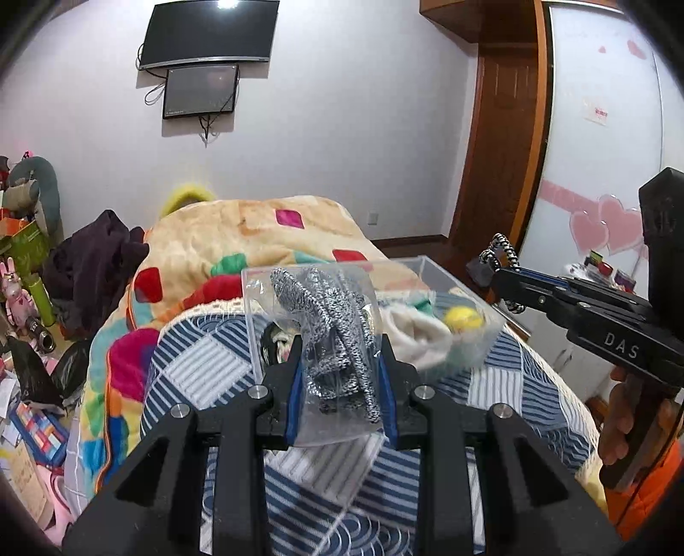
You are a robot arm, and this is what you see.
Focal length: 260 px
Query: Locate the striped blue-and-white bedspread with one point. If it isn't there, say "N/A".
Result: (334, 483)
Query: Taking 100 cm as the threshold, is point (436, 203) beyond it from the camera? Return a boolean.
Result: True
Query: Find the depth of point (317, 315).
Result: Depth: 11.1 cm.
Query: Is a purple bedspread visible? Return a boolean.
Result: False
